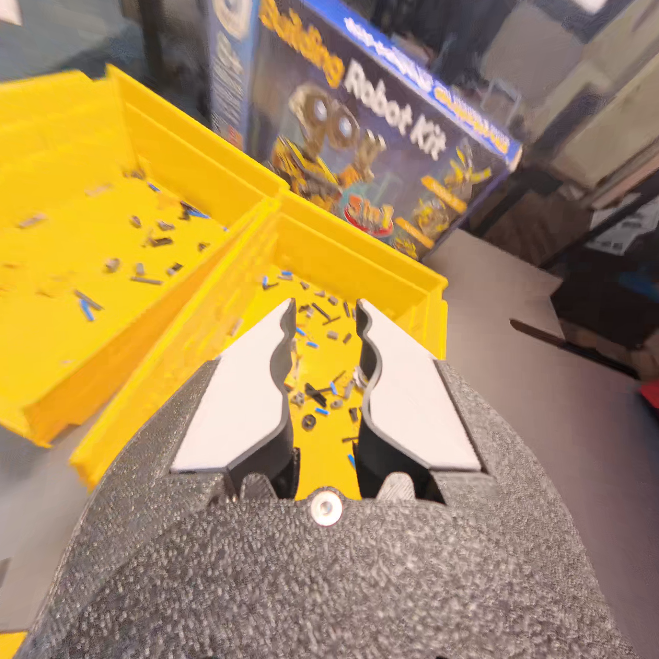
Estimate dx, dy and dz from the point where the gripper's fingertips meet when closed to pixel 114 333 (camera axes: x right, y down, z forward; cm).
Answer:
(-13.2, 1.7, 1.7)

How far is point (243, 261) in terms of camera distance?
25.8 cm

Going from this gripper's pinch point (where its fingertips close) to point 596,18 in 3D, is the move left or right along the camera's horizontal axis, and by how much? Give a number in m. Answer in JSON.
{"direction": "right", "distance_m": 0.197}

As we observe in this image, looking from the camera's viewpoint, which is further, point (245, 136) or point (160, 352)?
point (245, 136)

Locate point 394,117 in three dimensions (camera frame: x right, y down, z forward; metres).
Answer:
(0.056, -0.183, 0.239)

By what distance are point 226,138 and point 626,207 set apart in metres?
2.048

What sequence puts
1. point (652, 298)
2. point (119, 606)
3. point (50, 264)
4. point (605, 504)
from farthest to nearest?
point (652, 298) > point (605, 504) > point (50, 264) > point (119, 606)

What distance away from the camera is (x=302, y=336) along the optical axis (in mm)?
330

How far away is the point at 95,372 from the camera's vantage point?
180 millimetres

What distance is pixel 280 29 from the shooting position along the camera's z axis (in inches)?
9.51

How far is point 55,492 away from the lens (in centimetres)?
20.0

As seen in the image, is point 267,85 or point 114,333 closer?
point 114,333

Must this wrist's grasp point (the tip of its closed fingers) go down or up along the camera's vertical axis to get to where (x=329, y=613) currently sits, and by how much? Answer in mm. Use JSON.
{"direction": "down", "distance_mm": 55}

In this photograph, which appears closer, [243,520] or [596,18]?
[243,520]

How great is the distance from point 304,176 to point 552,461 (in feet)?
1.434

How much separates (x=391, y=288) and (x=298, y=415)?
18.7cm

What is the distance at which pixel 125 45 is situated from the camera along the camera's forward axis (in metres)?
1.590

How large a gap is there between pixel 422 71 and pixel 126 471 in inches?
13.17

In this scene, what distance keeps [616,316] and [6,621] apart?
0.812m

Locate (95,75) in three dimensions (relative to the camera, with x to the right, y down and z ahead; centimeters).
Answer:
(-117.1, -127.0, 138.2)

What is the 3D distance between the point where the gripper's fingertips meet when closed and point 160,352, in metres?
0.114

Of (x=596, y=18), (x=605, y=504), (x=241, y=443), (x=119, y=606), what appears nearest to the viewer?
(x=119, y=606)

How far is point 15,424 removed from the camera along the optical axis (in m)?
0.171

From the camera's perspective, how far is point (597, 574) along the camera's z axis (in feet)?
0.895

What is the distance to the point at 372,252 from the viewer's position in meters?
0.314

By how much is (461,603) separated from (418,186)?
0.292 m

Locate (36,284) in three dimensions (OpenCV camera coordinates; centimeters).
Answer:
(-27.0, -4.2, 25.4)
